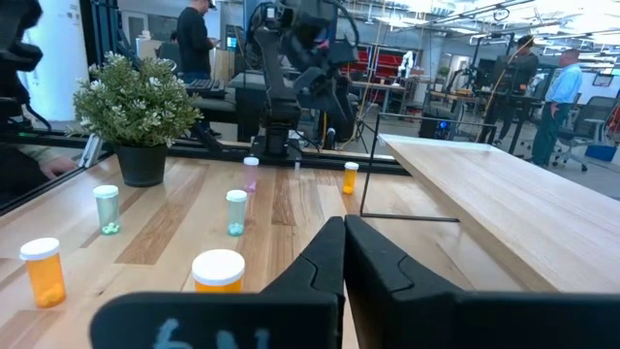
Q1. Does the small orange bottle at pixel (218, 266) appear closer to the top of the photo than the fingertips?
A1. No

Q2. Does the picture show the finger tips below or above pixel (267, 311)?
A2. Above

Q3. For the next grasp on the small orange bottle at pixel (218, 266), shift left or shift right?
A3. Left

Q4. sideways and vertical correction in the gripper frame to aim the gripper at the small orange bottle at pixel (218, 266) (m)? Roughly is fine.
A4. Left: 0.09 metres / down: 0.11 metres

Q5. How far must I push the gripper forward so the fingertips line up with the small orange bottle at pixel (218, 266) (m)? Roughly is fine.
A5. 0.13 metres

